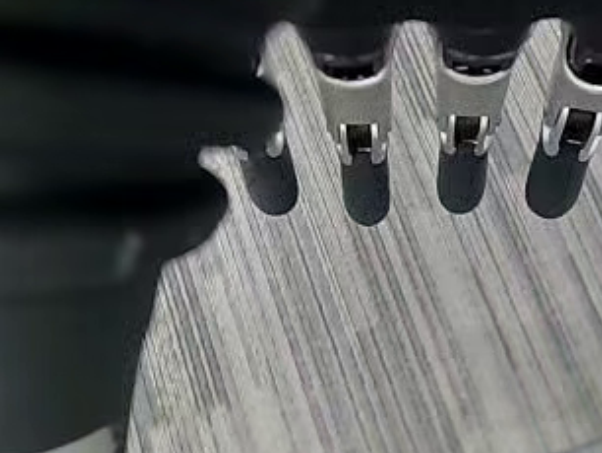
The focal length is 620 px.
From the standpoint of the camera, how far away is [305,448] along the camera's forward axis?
55.3cm

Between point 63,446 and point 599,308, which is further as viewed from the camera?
point 599,308

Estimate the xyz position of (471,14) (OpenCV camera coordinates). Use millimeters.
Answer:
(22, -26, 85)

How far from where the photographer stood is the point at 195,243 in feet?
0.245

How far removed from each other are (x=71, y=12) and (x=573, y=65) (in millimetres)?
90

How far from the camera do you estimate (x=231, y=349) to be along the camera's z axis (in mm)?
607

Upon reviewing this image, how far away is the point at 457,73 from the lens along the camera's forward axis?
14.6cm

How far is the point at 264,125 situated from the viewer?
7.7cm

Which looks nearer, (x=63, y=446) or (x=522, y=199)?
(x=63, y=446)

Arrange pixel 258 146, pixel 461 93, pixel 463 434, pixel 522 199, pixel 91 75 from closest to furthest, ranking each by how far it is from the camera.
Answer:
pixel 91 75, pixel 258 146, pixel 461 93, pixel 463 434, pixel 522 199

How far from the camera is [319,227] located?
642mm

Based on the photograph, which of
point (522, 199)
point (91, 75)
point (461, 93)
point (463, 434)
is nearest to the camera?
point (91, 75)

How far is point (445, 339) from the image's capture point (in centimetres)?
57.1

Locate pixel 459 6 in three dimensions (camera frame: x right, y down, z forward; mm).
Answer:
(20, -27, 83)

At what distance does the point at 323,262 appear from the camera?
62.6 cm

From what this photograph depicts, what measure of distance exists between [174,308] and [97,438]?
0.580 m

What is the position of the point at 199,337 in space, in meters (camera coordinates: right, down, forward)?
(-0.102, 0.111, 0.619)

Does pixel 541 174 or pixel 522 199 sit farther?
pixel 522 199

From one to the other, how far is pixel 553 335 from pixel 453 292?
10.1 cm

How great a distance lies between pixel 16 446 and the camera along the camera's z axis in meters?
0.062

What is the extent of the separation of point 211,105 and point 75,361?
0.028 metres

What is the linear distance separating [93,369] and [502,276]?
0.566 metres

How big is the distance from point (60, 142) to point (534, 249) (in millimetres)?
590
